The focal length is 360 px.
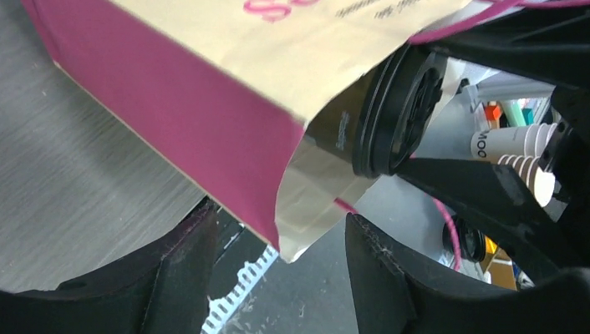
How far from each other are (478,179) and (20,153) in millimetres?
349

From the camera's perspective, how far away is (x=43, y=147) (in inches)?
11.96

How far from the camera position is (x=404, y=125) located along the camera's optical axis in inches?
7.43

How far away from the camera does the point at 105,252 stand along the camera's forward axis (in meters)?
0.341

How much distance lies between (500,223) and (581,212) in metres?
0.035

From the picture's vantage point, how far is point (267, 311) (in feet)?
1.529

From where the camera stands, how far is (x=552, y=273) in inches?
6.94

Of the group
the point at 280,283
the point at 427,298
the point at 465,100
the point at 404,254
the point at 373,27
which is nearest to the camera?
the point at 427,298

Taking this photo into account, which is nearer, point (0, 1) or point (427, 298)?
point (427, 298)

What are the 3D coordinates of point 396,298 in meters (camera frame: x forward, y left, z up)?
(0.079, -0.022, -0.029)

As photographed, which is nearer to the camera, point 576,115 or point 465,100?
point 576,115

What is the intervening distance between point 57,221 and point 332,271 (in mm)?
367

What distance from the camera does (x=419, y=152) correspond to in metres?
0.672

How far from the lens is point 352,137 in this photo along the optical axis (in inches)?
7.24

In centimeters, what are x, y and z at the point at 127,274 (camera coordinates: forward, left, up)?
(7.7, 3.6, -2.3)

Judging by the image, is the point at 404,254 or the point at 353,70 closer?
the point at 404,254

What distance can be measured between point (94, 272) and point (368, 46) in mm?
117

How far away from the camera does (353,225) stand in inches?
5.08

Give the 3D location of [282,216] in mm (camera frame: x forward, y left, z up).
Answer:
(223, 8, -31)

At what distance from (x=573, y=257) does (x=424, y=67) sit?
4.66 inches

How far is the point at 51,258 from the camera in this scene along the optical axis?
31.2cm

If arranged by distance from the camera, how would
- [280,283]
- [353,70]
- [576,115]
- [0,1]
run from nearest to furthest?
[353,70], [576,115], [0,1], [280,283]

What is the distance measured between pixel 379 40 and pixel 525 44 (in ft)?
0.228
